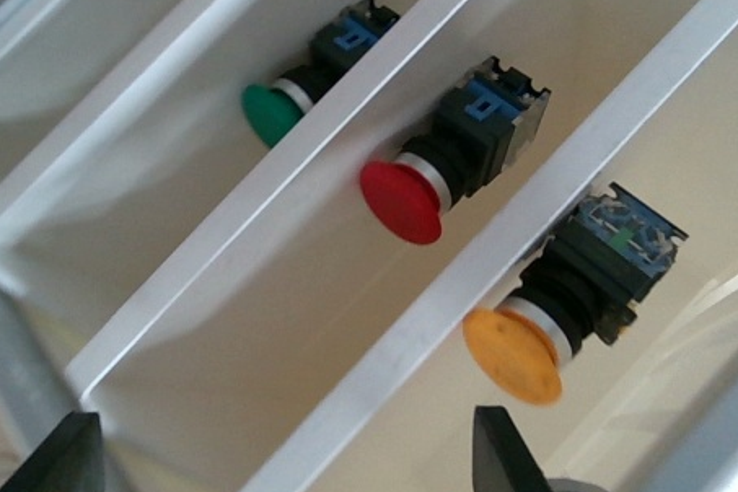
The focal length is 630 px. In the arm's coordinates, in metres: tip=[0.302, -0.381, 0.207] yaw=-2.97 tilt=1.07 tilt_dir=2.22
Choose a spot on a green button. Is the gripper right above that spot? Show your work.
Green button: pixel (272, 113)
Going straight down, the gripper lands at: (56, 127)
Gap right in the image ≈ 0.077 m
Gap up in the image ≈ -0.037 m (as if seen from straight overhead; perspective puts the point's pixel above the landing spot)
Image right, in the arm's axes = (cos(yaw), sin(yaw)) = (cos(-2.97), sin(-2.97)) = (-0.985, -0.171)
Image up, in the arm's axes = (-sin(yaw), cos(yaw)) = (0.171, -0.985)
Move = gap right · image right + gap up · image up = 0.077 · (-0.985, -0.171) + (-0.037) · (0.171, -0.985) = (-0.082, 0.023) m
Goal = tip + move = (0.302, -0.381) + (-0.082, 0.023) = (0.220, -0.358) m
Distance to move = √((-0.082)² + 0.023²) = 0.085 m
Lined up (within 0.02 m)? 0.085 ≥ 0.02, so no
